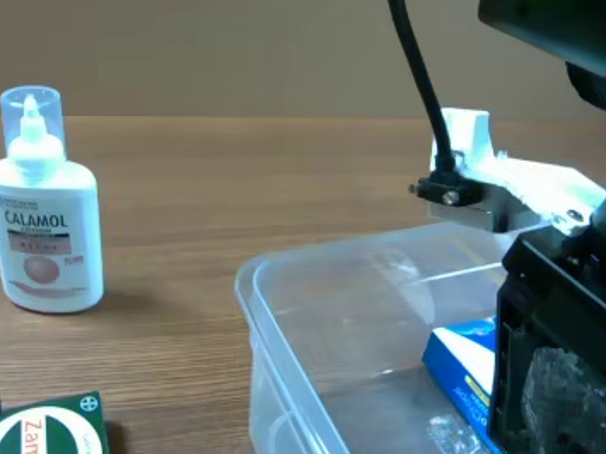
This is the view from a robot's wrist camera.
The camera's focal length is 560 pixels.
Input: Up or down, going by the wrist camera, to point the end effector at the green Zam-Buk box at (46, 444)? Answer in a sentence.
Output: To aim directly at the green Zam-Buk box, the end effector must shift, in its own camera frame, down.
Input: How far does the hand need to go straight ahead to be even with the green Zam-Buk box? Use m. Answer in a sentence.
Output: Measured along the approach axis, the fingertips are short of the green Zam-Buk box by 0.092 metres.
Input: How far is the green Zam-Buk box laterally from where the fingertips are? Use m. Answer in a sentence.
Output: The off-center distance of the green Zam-Buk box from the gripper centerline is 0.092 metres left.
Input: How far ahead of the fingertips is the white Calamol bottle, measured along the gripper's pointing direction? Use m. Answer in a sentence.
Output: The fingertips would draw level with the white Calamol bottle after a forward move of 0.192 metres.
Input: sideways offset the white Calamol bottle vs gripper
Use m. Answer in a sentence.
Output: The horizontal offset in the image from the tool tip to the white Calamol bottle is 0.118 metres left.
